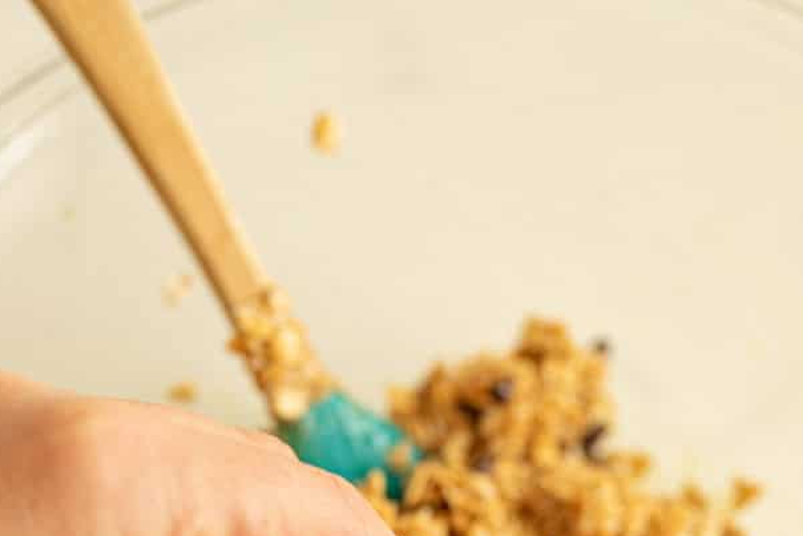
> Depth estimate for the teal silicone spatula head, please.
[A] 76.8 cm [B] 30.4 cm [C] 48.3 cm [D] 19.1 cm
[C]
